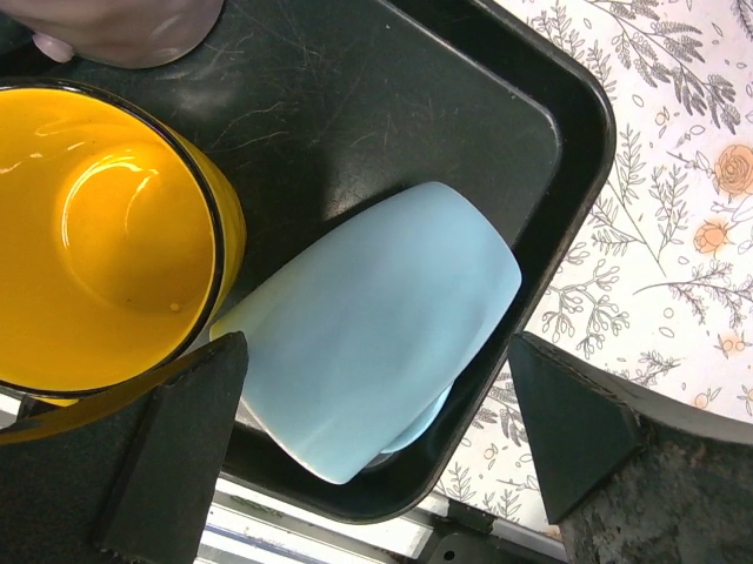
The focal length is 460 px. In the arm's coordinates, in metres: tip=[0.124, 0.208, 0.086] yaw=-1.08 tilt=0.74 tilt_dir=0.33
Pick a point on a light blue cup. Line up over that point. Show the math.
Light blue cup: pixel (365, 328)
Where the gripper would land: (375, 339)
Gap right in the picture ≈ -0.003 m
Gap up in the picture ≈ 0.004 m
Picture right, in the arm's axes = (cos(yaw), sin(yaw)) = (cos(-1.08), sin(-1.08)) = (0.471, -0.882)
Picture up, in the arm's axes = (-sin(yaw), cos(yaw)) = (0.882, 0.471)
Move = gap right × picture right + gap up × picture up = -0.003 × (0.471, -0.882) + 0.004 × (0.882, 0.471) = (0.002, 0.005) m
Target = tip + move = (0.124, 0.208) + (0.002, 0.005) = (0.126, 0.213) m
Distance to move = √(0.002² + 0.005²) = 0.005 m
Lined up already (within 0.02 m)? 0.005 < 0.02, so yes
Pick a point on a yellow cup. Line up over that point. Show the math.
Yellow cup: pixel (124, 226)
Where the gripper would land: (375, 339)
Gap right in the picture ≈ -0.102 m
Gap up in the picture ≈ 0.038 m
Picture right, in the arm's axes = (cos(yaw), sin(yaw)) = (cos(-1.08), sin(-1.08)) = (0.471, -0.882)
Picture up, in the arm's axes = (-sin(yaw), cos(yaw)) = (0.882, 0.471)
Move = gap right × picture right + gap up × picture up = -0.102 × (0.471, -0.882) + 0.038 × (0.882, 0.471) = (-0.015, 0.108) m
Target = tip + move = (0.124, 0.208) + (-0.015, 0.108) = (0.109, 0.316) m
Distance to move = √((-0.015)² + 0.108²) = 0.109 m
Lined up already (within 0.02 m)? 0.109 ≥ 0.02, so no
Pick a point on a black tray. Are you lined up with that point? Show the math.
Black tray: pixel (327, 106)
Where the gripper would land: (375, 339)
Gap right in the picture ≈ -0.013 m
Gap up in the picture ≈ 0.092 m
Picture right, in the arm's axes = (cos(yaw), sin(yaw)) = (cos(-1.08), sin(-1.08)) = (0.471, -0.882)
Picture up, in the arm's axes = (-sin(yaw), cos(yaw)) = (0.882, 0.471)
Move = gap right × picture right + gap up × picture up = -0.013 × (0.471, -0.882) + 0.092 × (0.882, 0.471) = (0.075, 0.055) m
Target = tip + move = (0.124, 0.208) + (0.075, 0.055) = (0.199, 0.263) m
Distance to move = √(0.075² + 0.055²) = 0.093 m
Lined up (within 0.02 m)? 0.093 ≥ 0.02, so no
